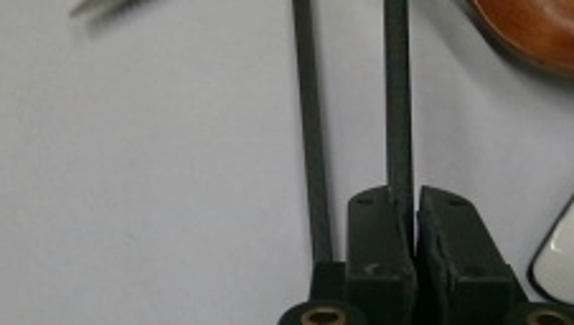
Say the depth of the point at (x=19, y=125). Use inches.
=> About 6.9 in
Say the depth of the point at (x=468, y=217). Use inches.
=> About 3.4 in
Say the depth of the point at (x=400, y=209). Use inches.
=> About 3.7 in
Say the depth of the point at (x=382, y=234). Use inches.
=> About 3.3 in
